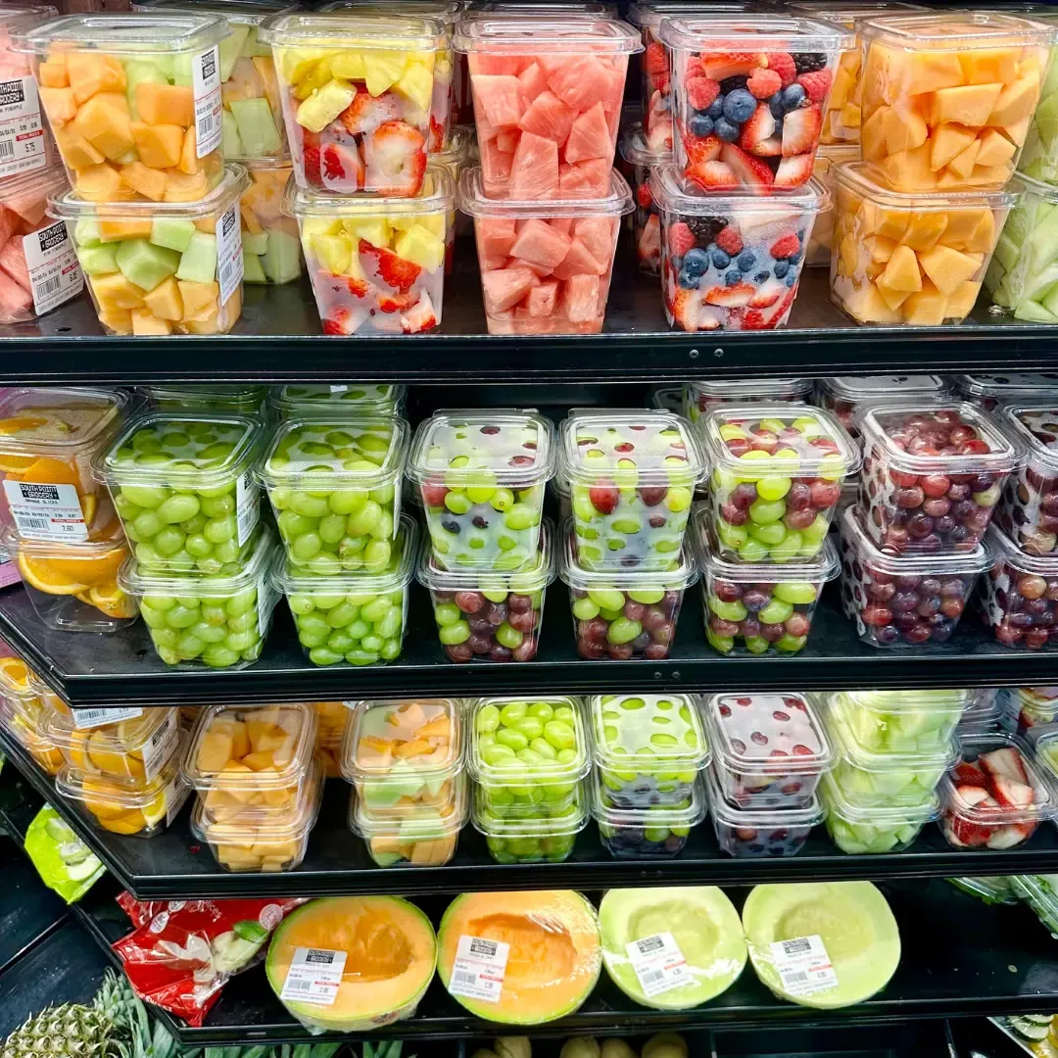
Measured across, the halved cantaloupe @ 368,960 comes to 150 mm.
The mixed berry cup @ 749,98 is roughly 118 mm across.
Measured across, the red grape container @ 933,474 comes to 126 mm.
